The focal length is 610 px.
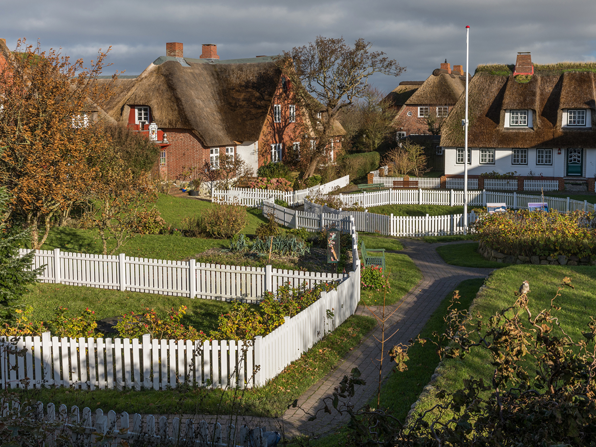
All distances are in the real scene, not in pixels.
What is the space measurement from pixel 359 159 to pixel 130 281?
32.1 m

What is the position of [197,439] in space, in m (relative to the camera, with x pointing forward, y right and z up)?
(6.90, -1.13, -2.43)

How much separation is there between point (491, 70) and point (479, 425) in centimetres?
3938

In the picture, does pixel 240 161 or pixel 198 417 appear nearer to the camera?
pixel 198 417

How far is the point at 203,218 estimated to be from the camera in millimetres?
20982

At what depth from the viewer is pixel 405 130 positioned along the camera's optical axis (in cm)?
6268

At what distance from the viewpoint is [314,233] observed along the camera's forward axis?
22072mm

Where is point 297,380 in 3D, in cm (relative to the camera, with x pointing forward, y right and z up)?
(960, 0, -247)

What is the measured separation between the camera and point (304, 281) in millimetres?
13396

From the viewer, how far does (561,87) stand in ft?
124

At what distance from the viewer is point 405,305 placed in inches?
556

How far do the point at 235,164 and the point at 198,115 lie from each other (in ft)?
12.3

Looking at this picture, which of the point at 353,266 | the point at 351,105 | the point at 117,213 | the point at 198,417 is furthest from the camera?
the point at 351,105

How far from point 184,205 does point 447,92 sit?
133 feet

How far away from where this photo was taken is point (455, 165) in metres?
39.2

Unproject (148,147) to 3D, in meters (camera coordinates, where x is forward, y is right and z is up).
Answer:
(27.35, -6.61, 3.36)

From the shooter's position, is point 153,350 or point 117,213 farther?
point 117,213

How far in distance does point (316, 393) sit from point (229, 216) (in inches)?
489

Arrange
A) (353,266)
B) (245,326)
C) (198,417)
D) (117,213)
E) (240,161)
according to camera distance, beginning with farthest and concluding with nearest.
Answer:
(240,161) → (117,213) → (353,266) → (245,326) → (198,417)

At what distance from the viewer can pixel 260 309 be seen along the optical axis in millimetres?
13437

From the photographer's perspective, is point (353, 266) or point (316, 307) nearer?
point (316, 307)

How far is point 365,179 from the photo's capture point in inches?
1759

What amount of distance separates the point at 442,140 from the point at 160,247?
81.3 feet
